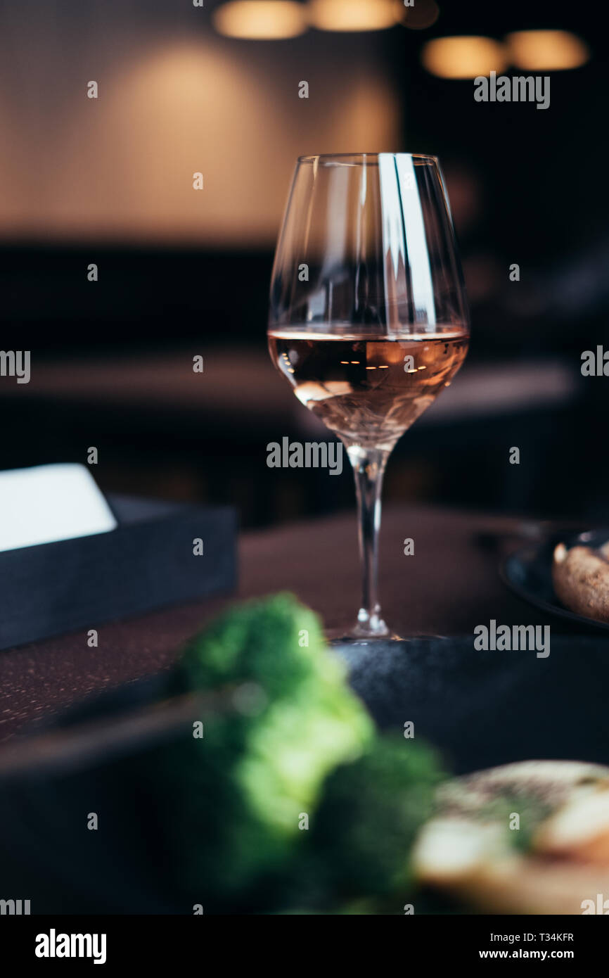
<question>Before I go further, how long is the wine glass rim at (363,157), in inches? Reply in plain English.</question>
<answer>2.4 in.</answer>
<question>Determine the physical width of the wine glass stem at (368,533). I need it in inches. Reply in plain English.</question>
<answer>Maybe 0.3 in.</answer>
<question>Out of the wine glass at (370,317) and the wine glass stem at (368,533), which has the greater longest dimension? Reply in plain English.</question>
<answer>Probably the wine glass.</answer>
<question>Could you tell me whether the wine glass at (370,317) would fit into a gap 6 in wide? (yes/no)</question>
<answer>Yes.</answer>
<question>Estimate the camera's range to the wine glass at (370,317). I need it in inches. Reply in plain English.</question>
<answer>Around 26.5 in.</answer>
